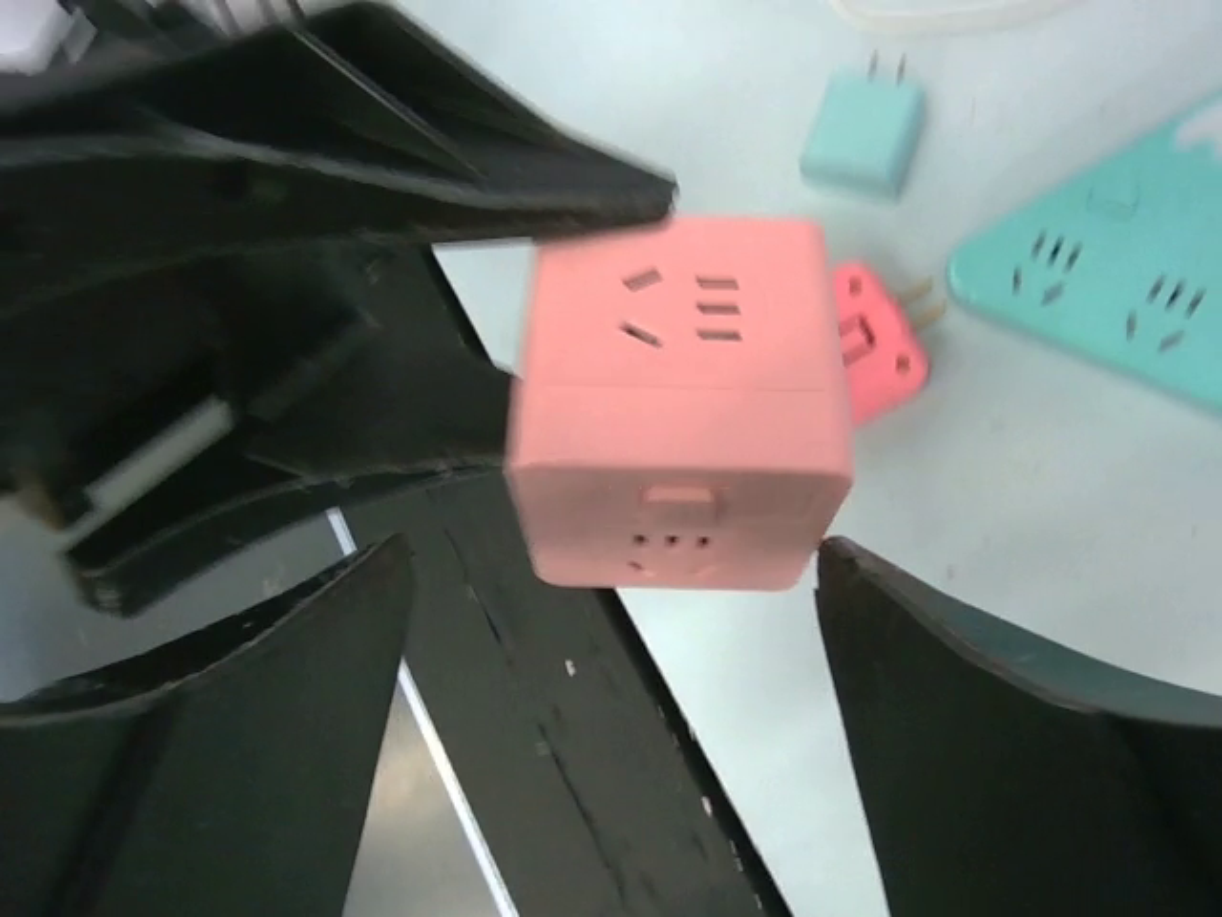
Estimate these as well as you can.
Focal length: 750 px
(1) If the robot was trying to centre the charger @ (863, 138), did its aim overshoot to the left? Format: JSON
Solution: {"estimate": "yes"}
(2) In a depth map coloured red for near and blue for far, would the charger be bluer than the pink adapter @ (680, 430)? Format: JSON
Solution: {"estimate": "yes"}
